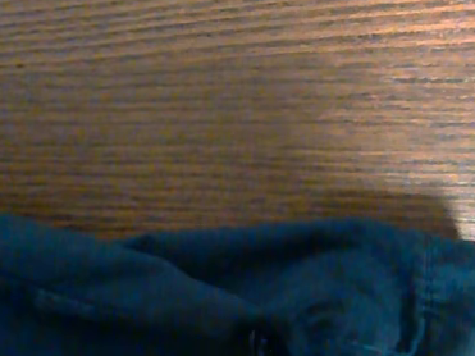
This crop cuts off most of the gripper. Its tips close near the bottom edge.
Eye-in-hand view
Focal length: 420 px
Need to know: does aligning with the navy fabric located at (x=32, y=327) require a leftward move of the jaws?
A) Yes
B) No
A
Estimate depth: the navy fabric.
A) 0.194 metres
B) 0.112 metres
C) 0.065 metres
B
